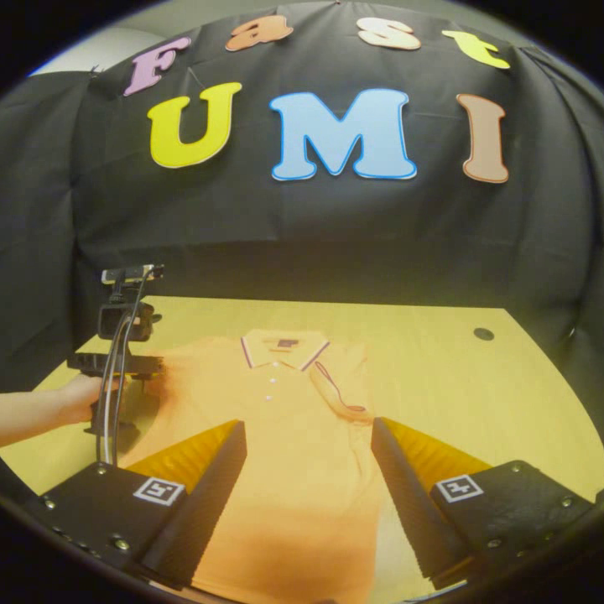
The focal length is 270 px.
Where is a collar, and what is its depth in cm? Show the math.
Position in the image: (263, 342)
Edges: (243, 348), (322, 351)
Apparent size = √((322 − 243)² + (351 − 348)²) = 79 px
Actual size ≈ 15.5 cm
Depth = focal length × actual size / apparent size = 270 × 15.5 / 79 = 53.0 cm
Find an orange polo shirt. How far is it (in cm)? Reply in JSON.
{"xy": [278, 380], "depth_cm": 42.9}
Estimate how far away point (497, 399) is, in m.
0.337
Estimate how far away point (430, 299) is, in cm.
68.1
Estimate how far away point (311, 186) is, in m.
0.591
